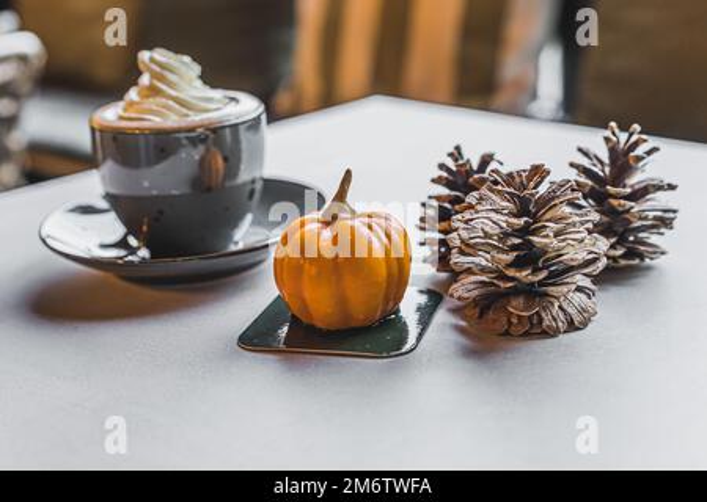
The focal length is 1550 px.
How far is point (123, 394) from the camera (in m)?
0.66
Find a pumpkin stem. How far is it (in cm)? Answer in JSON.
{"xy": [340, 200], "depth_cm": 70.5}
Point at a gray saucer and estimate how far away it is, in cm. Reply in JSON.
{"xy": [134, 262], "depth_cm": 74.3}
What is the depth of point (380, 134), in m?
1.04
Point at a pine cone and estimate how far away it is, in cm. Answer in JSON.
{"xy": [527, 256], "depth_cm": 69.6}
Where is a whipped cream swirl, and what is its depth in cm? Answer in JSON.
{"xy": [170, 90], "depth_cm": 78.0}
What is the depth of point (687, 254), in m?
0.79
